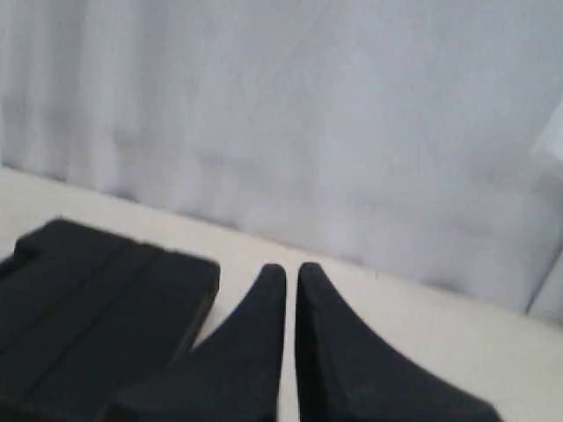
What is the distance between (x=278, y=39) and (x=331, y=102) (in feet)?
0.406

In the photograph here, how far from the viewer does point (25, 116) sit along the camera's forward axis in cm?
74.5

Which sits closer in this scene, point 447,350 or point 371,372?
point 371,372

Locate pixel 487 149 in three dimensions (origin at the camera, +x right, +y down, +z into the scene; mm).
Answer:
(317, -67, 669)

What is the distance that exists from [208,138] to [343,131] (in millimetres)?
222

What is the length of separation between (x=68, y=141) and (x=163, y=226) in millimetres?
229

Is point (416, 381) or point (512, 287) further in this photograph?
point (512, 287)

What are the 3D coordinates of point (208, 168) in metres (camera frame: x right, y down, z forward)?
(-0.122, -0.043, 0.735)

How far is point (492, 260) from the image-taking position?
2.372ft

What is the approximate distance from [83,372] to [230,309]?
0.761ft

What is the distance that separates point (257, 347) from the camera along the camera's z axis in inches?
2.89

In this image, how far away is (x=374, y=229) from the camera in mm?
730

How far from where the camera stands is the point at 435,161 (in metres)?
0.683

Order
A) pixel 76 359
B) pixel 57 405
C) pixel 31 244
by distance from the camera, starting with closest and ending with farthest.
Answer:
1. pixel 57 405
2. pixel 76 359
3. pixel 31 244

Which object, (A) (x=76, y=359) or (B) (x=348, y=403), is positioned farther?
(A) (x=76, y=359)

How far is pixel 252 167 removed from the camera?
28.49 inches

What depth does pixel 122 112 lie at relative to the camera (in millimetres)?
723

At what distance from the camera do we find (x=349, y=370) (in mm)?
66

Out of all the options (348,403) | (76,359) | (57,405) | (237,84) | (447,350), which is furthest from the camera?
(237,84)

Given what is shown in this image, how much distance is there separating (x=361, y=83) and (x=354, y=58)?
1.53 inches

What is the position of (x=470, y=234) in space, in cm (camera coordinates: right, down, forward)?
(31.0, 6.7, 71.4)

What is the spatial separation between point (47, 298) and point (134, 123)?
407mm

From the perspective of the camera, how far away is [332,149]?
0.697m
